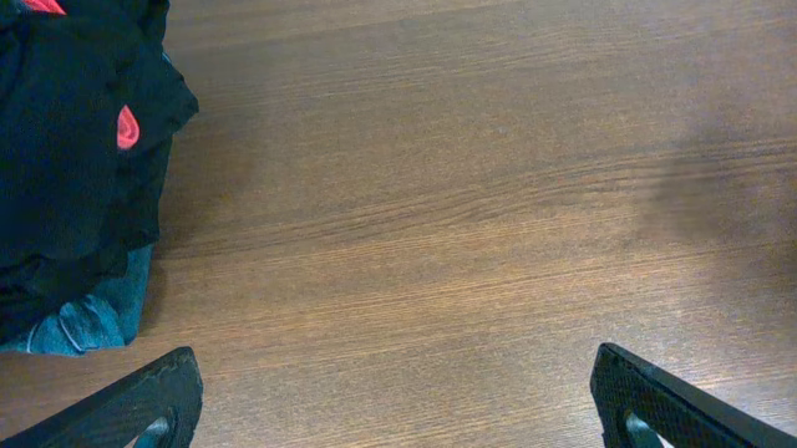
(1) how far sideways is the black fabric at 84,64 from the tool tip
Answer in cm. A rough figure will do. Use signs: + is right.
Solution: -22
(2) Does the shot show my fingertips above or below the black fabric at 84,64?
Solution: Below
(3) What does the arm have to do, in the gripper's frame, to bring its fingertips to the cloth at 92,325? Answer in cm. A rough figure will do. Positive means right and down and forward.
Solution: -23, 13, 17
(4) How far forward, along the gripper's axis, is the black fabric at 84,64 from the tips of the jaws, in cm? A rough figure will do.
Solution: 23
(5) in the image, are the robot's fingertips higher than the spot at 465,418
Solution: Yes
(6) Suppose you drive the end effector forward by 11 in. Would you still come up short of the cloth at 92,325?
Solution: No
